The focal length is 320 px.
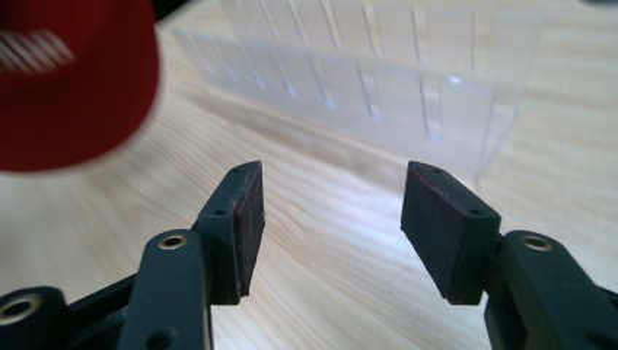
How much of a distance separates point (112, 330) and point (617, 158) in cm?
24.5

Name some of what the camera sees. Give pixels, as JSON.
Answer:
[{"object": "clear acrylic rack", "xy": [379, 88]}, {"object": "red cap", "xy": [72, 88]}]

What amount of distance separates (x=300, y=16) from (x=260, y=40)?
7.9 centimetres

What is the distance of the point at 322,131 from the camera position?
0.841 ft

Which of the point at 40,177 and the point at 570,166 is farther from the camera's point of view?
the point at 40,177

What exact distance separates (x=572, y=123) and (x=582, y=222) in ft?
0.236

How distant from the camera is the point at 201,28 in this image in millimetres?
466

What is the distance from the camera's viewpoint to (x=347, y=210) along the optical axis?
0.675 feet

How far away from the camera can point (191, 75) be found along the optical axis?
0.385 meters

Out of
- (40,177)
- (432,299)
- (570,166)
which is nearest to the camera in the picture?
(432,299)

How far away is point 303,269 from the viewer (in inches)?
7.50

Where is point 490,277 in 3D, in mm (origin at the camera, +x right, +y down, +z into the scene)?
(42, 24, 73)

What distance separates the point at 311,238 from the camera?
201mm

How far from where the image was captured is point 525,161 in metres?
0.192

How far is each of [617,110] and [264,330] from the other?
251 millimetres

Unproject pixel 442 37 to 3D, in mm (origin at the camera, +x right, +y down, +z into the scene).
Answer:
(89, -91, 209)

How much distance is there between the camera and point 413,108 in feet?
0.592

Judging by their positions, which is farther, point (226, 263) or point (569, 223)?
point (569, 223)
